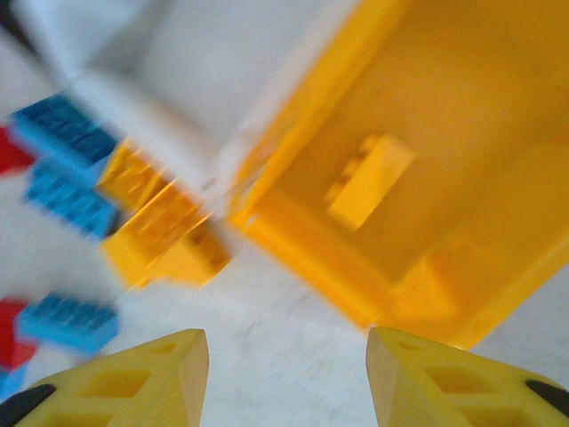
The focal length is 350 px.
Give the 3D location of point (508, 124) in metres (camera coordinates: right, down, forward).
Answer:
(0.126, -0.050, 0.190)

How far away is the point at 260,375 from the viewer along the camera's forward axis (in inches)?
10.22

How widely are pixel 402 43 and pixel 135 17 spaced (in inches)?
6.36

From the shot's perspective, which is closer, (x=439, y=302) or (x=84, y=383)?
(x=84, y=383)

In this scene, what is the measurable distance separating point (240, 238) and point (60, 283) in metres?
0.160

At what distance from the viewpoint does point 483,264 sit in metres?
0.160

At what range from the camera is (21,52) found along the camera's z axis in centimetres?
24.5

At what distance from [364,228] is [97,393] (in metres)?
0.177

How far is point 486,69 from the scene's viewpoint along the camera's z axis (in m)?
0.187

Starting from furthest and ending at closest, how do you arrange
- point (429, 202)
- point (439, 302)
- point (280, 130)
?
point (429, 202), point (439, 302), point (280, 130)

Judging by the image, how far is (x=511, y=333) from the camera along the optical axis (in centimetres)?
21.5

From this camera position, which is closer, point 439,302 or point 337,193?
point 439,302

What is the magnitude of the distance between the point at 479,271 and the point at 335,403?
154 mm

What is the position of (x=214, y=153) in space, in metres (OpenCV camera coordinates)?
(-0.042, -0.039, 0.221)

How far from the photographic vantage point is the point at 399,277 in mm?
219

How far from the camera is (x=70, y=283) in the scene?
279 mm

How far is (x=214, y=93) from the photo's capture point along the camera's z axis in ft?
0.725

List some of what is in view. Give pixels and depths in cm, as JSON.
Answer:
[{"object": "yellow bin", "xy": [320, 268], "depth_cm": 19.0}]
